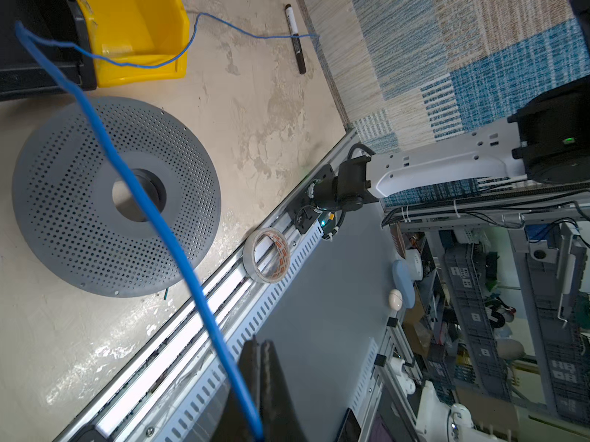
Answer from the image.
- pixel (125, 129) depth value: 24 cm
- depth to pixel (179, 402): 32 cm
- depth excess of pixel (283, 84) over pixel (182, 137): 26 cm
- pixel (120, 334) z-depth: 28 cm
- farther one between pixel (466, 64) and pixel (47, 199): pixel (466, 64)
